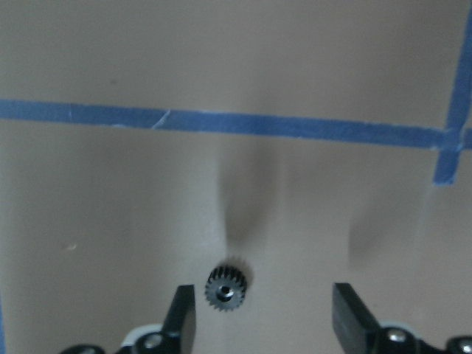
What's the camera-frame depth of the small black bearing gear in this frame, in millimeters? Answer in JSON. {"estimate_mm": 179}
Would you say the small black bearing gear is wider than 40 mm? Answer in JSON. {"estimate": false}
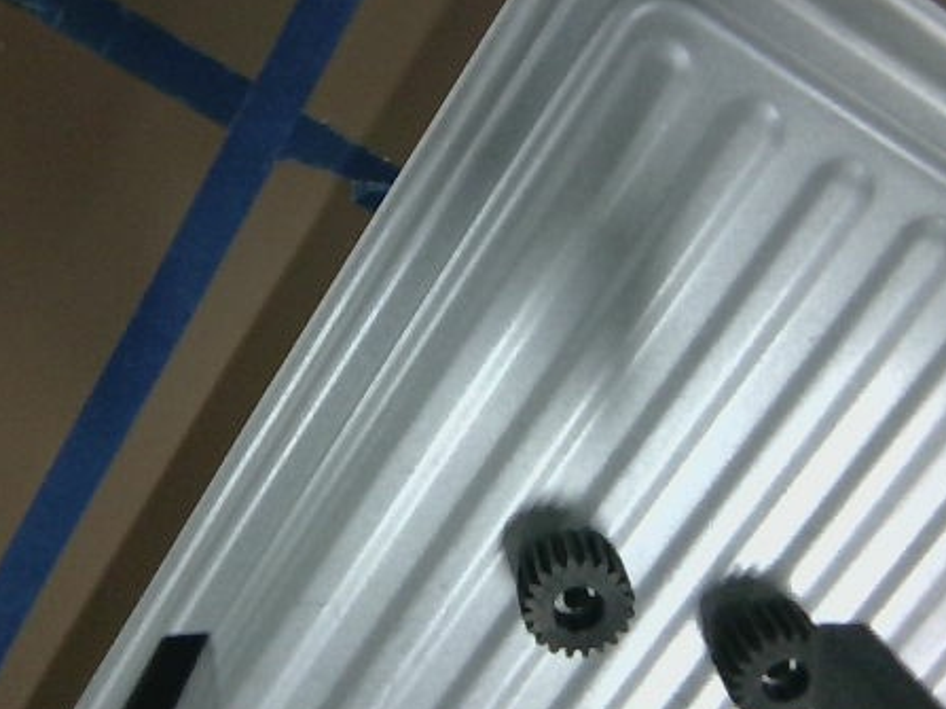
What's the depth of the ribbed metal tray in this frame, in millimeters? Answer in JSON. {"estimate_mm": 182}
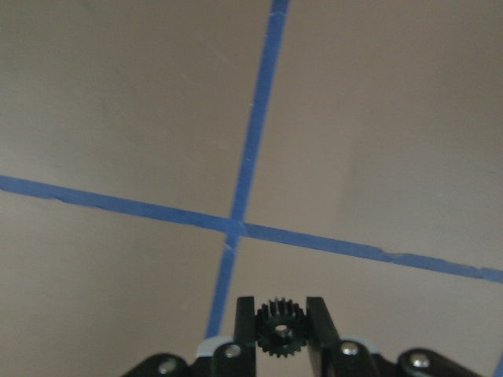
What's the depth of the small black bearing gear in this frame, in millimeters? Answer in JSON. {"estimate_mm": 134}
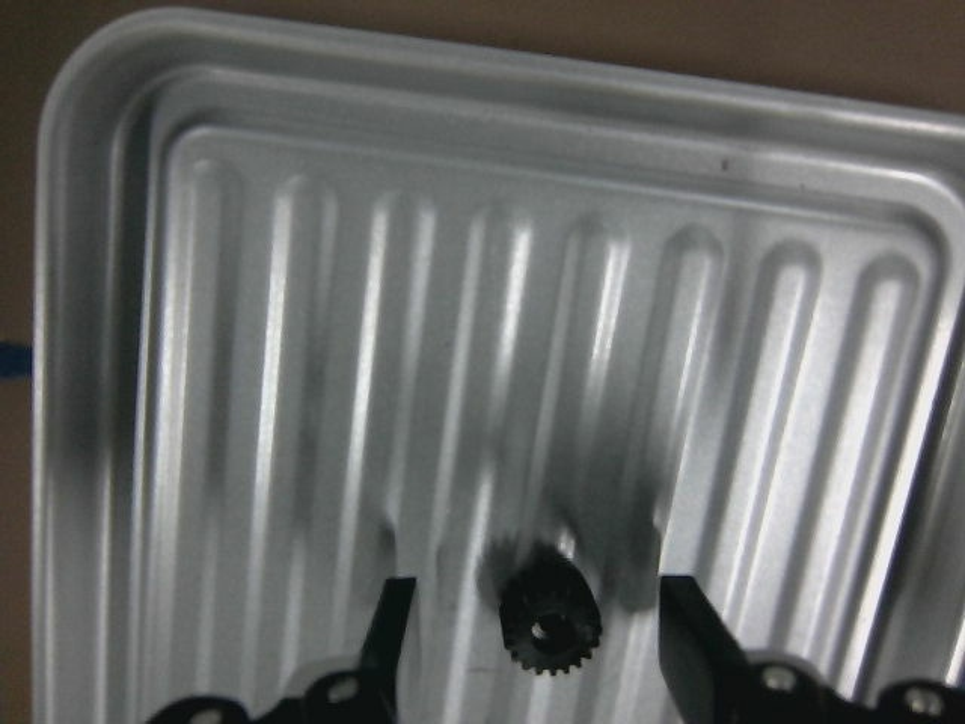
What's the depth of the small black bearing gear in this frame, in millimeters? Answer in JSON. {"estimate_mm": 147}
